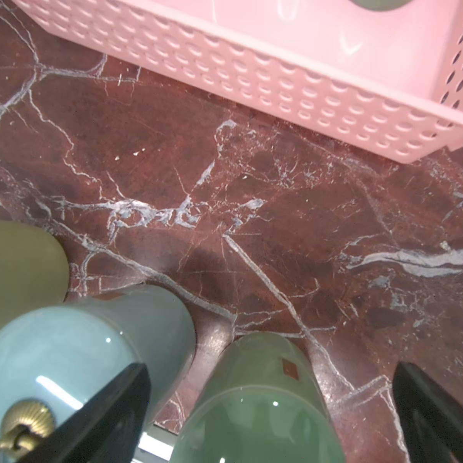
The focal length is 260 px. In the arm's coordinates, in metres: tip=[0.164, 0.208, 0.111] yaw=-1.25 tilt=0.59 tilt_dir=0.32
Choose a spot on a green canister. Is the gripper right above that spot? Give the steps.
Green canister: pixel (258, 417)
Going straight down, the gripper lands at: (271, 318)
Offset right in the image: about -0.005 m
Offset up in the image: about -0.022 m
Image right, in the arm's axes = (cos(yaw), sin(yaw)) = (cos(-1.25), sin(-1.25)) = (0.315, -0.949)
Image up, in the arm's axes = (-sin(yaw), cos(yaw)) = (0.949, 0.315)
Move = offset right * image right + offset up * image up = -0.005 * (0.315, -0.949) + (-0.022) * (0.949, 0.315) = (-0.022, -0.002) m
Goal = tip + move = (0.164, 0.208) + (-0.022, -0.002) = (0.142, 0.206) m
Length of the move = sqrt((-0.022)^2 + (-0.002)^2) = 0.022 m
Lined up (within 0.02 m)? 0.022 >= 0.02, so no
